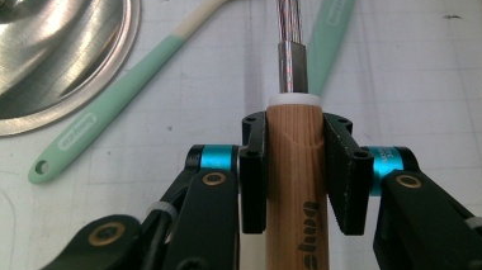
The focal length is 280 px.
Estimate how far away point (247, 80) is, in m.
0.161
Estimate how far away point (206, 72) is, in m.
0.162
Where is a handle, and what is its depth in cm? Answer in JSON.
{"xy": [330, 27], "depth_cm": 16.3}
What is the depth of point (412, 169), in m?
0.073
